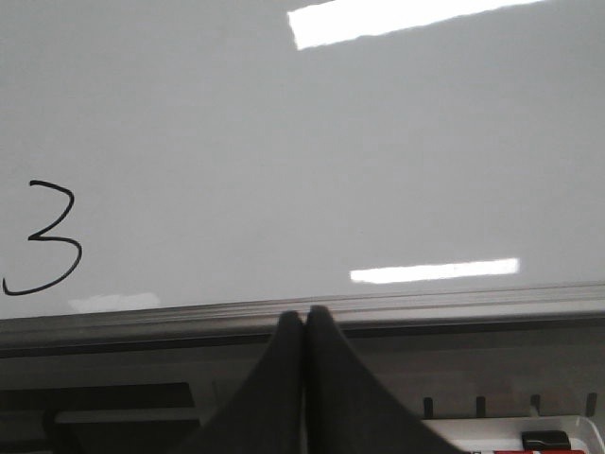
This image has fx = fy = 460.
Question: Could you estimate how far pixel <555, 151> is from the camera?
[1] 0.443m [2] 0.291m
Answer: 2

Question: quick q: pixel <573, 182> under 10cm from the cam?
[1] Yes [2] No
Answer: 2

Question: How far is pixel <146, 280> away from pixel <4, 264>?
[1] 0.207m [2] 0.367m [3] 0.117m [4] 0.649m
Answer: 3

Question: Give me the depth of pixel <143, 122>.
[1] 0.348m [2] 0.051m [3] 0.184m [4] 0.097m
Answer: 1

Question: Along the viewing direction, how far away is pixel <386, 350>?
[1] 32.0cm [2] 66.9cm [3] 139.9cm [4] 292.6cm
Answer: 1

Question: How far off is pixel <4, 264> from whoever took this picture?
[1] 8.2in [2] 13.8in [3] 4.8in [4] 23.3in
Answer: 2

